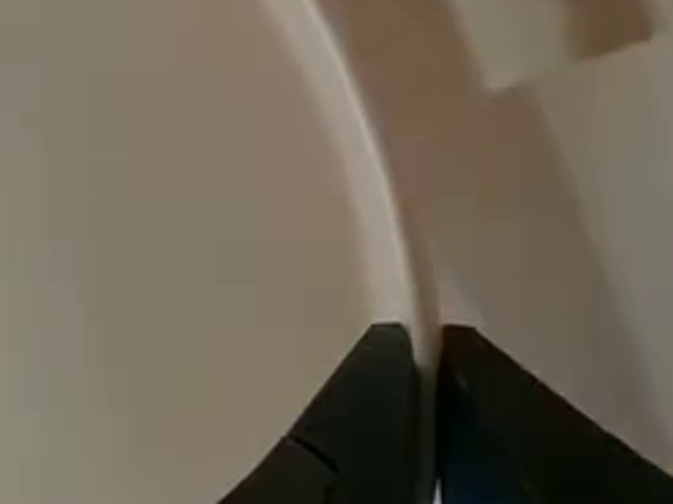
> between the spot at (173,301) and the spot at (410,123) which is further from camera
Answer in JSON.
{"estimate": "spot at (410,123)"}
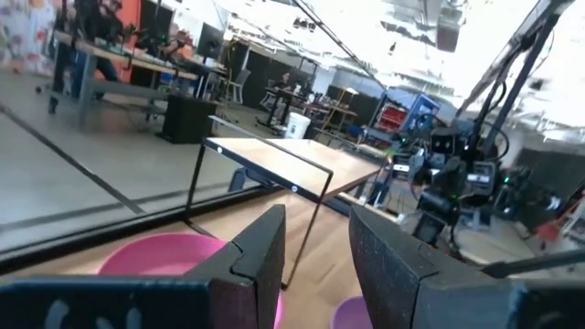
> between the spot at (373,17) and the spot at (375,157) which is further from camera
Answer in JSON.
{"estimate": "spot at (373,17)"}
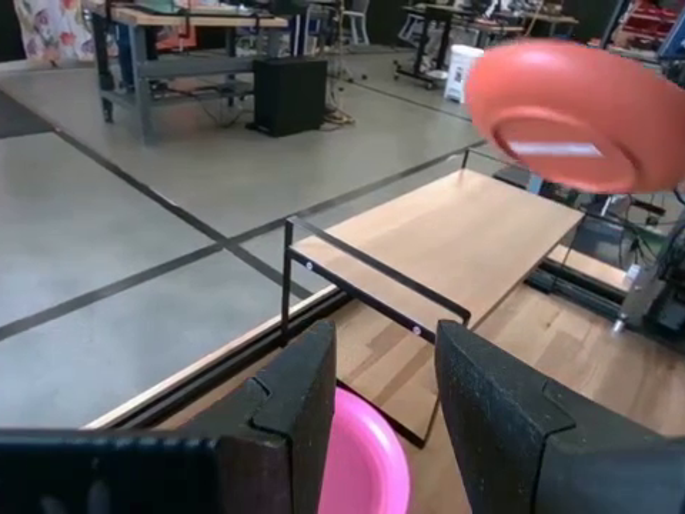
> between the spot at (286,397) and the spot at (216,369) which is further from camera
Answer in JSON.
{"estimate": "spot at (216,369)"}
